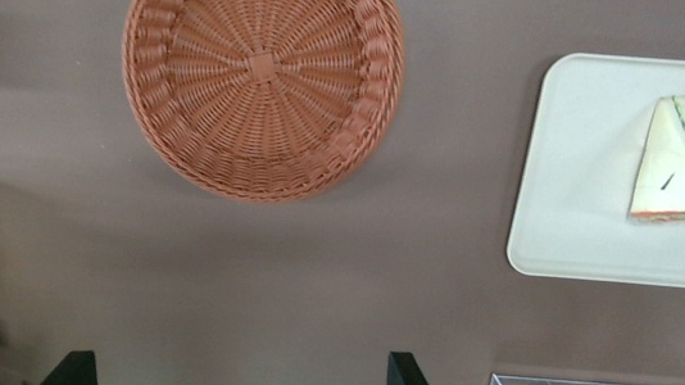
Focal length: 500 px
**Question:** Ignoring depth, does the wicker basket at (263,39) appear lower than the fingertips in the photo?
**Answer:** no

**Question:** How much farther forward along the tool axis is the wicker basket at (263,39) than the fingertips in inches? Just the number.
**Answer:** 16.4

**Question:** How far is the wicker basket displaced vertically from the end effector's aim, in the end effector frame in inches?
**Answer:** 6.4 up

